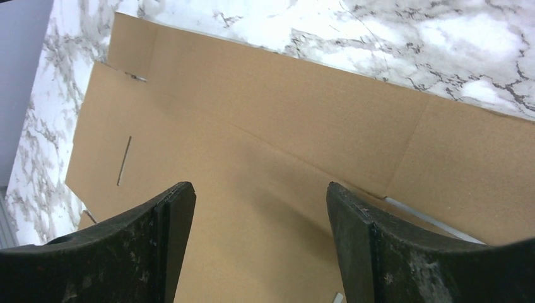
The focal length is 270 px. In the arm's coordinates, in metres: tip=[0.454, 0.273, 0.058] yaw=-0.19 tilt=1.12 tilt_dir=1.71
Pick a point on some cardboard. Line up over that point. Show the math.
Cardboard: pixel (235, 118)
Spot straight below the gripper: (293, 188)
Offset right in the image ≈ -0.049 m
Offset up in the image ≈ 0.056 m
Image right, in the arm's axes = (cos(yaw), sin(yaw)) = (cos(-0.19), sin(-0.19)) = (0.982, -0.189)
Image up, in the arm's axes = (-sin(yaw), cos(yaw)) = (0.189, 0.982)
Move = offset right × image right + offset up × image up = -0.049 × (0.982, -0.189) + 0.056 × (0.189, 0.982) = (-0.038, 0.064) m
New position = tip + move = (0.454, 0.273) + (-0.038, 0.064) = (0.416, 0.337) m
Distance to move = √((-0.038)² + 0.064²) = 0.074 m
Lined up before the move (within 0.02 m)? 0.074 ≥ 0.02, so no
